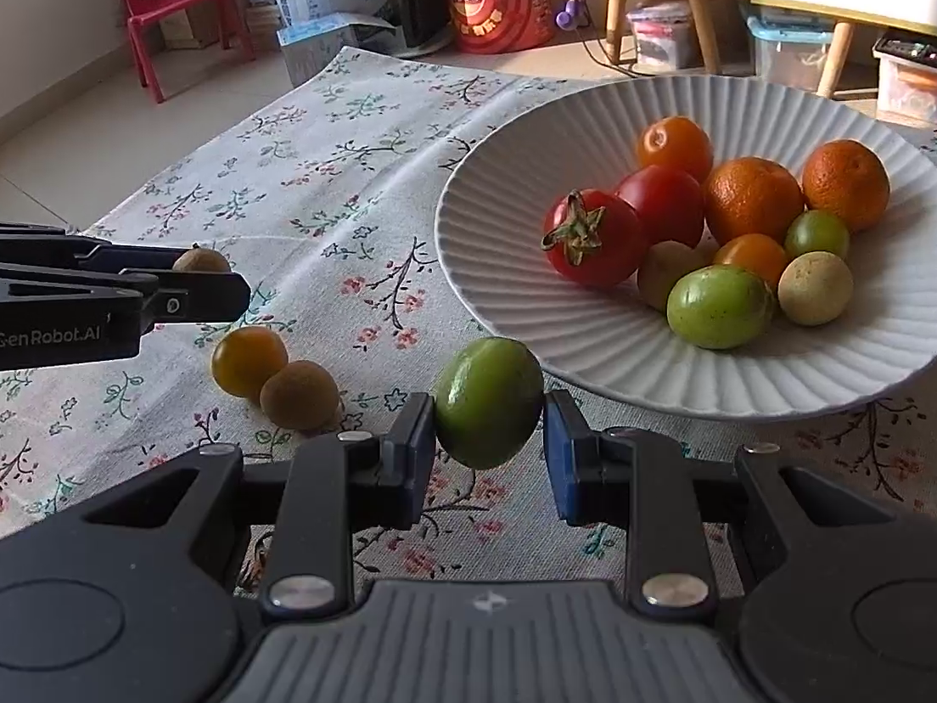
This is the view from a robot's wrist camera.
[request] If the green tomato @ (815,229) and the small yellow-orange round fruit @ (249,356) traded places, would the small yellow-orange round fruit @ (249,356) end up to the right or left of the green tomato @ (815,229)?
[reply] Right.
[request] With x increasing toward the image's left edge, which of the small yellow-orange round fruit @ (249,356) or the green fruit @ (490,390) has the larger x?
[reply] The small yellow-orange round fruit.
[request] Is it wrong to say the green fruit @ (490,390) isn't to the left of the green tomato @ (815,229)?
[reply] Yes.
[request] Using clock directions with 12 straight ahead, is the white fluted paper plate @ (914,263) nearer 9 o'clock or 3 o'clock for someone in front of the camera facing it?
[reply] 9 o'clock.
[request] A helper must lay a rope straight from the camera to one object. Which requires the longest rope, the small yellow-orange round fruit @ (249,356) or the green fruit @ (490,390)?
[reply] The small yellow-orange round fruit.
